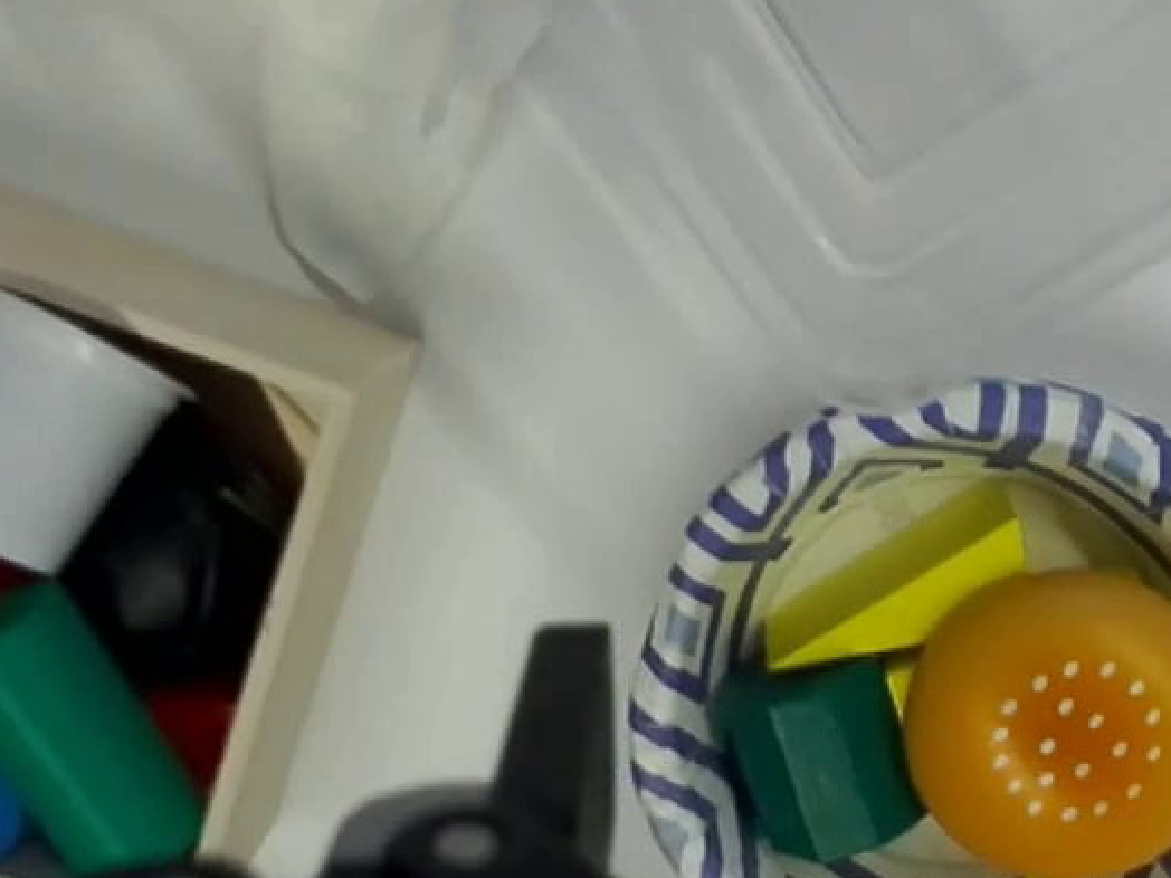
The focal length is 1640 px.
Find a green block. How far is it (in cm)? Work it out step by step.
Position in the image: (805, 722)
Edges: (793, 676), (845, 856)
Size in the image = sqrt((845 - 793)^2 + (856 - 676)^2) = 187 px
Physical size ≈ 4.2 cm
Distance = focal length * physical size / size in the image = 1640 * 4.2 / 187 = 36.8 cm
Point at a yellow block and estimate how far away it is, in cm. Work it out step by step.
Position in the image: (874, 611)
Edges: (775, 671), (1017, 522)
Size in the image = sqrt((1017 - 775)^2 + (671 - 522)^2) = 284 px
Physical size ≈ 6.2 cm
Distance = focal length * physical size / size in the image = 1640 * 6.2 / 284 = 35.8 cm
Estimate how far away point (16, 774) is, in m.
0.328
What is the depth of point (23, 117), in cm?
36.2
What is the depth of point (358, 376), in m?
0.330
